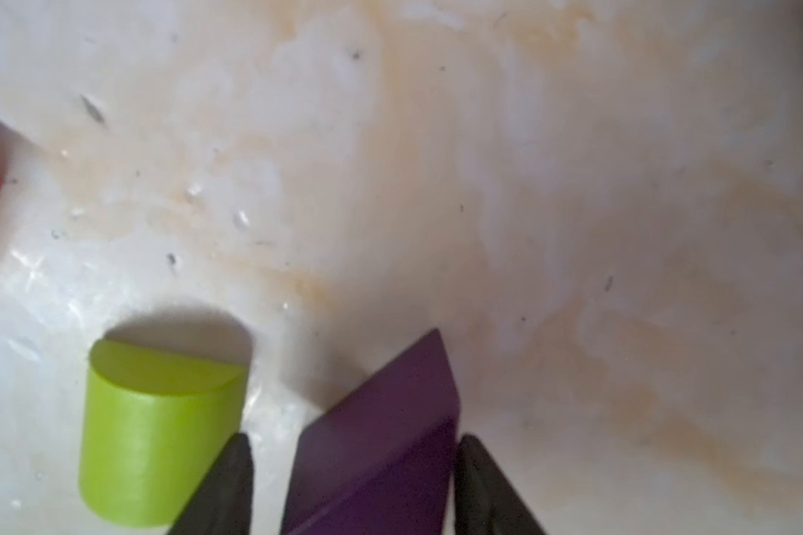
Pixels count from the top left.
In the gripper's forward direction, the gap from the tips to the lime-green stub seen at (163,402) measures 1cm.
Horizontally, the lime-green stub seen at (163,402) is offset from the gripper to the left.
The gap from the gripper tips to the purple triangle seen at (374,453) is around 1cm.
